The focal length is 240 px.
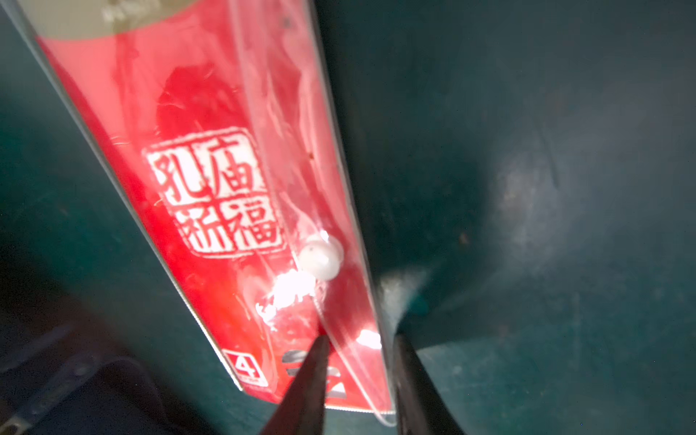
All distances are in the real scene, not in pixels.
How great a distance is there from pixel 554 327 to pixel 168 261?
0.443ft

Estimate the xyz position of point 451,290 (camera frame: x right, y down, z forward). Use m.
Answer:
(0.030, 0.024, 0.080)

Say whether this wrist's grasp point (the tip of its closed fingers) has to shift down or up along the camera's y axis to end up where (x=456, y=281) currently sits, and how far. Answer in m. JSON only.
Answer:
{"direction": "up", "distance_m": 0.029}

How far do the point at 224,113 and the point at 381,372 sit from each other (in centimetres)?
9.7

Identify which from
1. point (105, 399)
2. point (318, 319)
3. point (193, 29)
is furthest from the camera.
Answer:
point (105, 399)

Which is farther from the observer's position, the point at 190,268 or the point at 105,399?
the point at 105,399

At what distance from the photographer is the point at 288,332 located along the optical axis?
0.302 feet

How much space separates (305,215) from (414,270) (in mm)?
39

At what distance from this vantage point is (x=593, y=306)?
7.2cm

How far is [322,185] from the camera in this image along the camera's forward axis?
0.065 metres

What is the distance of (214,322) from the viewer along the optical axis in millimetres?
100

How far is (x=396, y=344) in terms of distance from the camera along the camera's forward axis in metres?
0.084

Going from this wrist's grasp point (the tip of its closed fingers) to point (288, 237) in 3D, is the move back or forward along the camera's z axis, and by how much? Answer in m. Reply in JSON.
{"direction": "back", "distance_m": 0.022}

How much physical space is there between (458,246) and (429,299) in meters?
0.022

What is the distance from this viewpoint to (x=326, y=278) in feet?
0.251

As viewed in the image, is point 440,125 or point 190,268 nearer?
point 440,125

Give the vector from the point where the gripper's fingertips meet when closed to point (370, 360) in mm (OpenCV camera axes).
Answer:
(5, 2, -4)

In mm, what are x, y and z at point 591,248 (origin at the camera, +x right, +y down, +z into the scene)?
(62, 10, 65)

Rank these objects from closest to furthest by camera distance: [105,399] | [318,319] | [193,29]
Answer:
[193,29], [318,319], [105,399]

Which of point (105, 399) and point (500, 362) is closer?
point (500, 362)

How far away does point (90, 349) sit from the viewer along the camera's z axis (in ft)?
0.440

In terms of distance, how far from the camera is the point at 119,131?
71 millimetres

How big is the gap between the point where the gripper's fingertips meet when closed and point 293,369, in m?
0.030

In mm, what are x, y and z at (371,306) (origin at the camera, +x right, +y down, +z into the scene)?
(4, 30, 81)

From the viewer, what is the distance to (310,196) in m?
0.066

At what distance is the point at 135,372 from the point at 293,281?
156 millimetres

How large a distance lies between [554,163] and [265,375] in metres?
0.129
